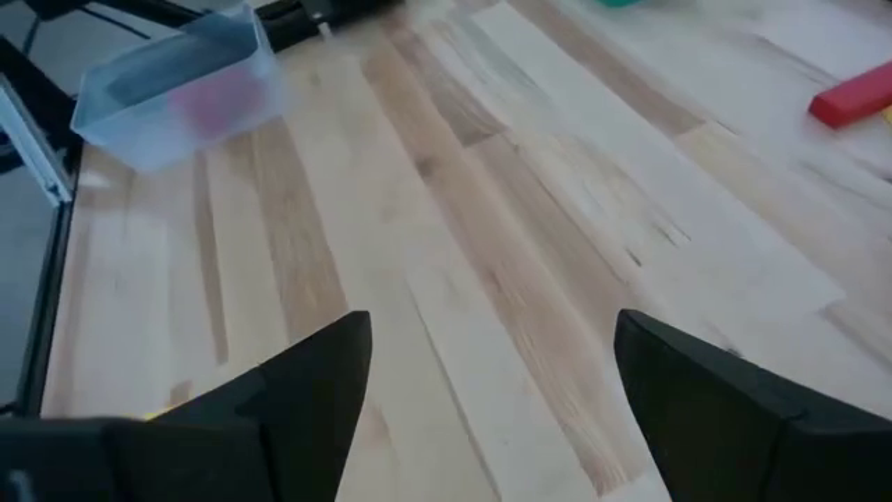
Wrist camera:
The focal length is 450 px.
Getting the fingertips onto the red block requires moving 0.262 m to the right, 0.048 m up and 0.223 m forward.
